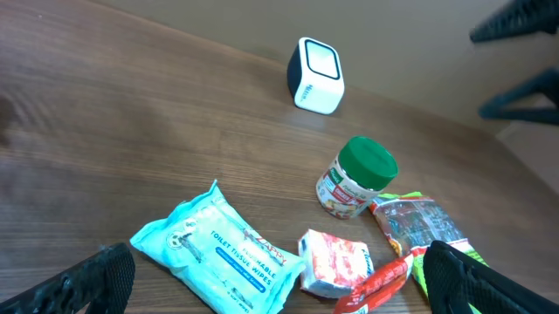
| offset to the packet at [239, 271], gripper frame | Left 3cm; down 10cm; forward 9cm |
